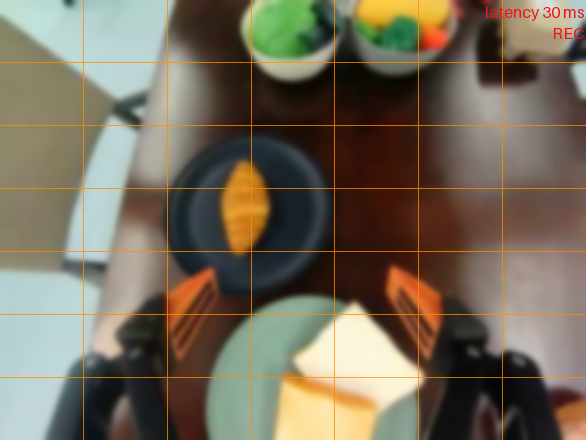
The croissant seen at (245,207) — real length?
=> 0.137 m
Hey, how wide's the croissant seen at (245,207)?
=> 0.068 m
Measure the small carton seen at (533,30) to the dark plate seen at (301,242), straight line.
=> 0.509 m
